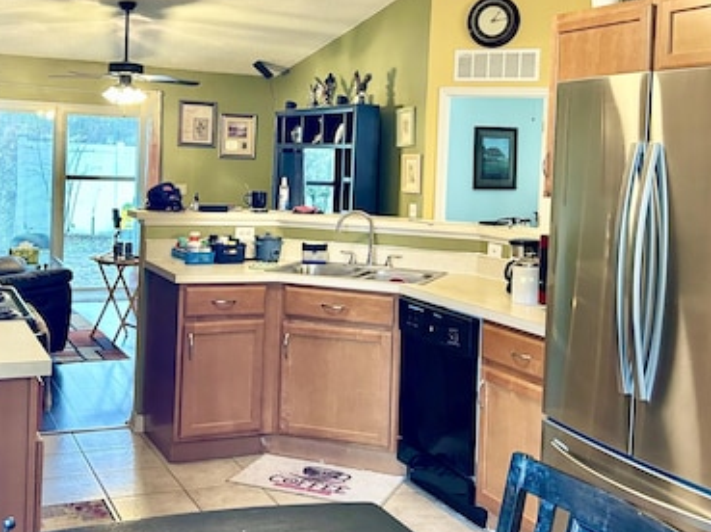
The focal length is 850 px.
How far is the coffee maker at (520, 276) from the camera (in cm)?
337.3
